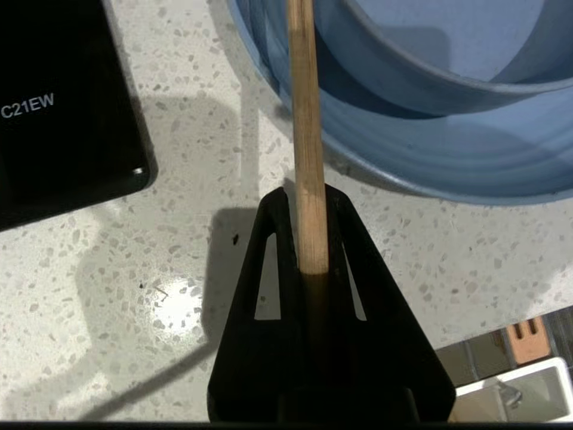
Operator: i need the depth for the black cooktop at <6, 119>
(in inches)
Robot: 6.3 inches
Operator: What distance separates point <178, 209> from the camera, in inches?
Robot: 6.7 inches
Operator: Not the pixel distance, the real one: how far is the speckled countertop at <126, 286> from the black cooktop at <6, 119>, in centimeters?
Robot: 8.8 centimeters
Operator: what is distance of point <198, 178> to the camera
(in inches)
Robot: 6.7 inches
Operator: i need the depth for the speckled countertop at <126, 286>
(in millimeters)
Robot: 167 millimeters
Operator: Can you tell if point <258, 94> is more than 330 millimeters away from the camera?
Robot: Nope
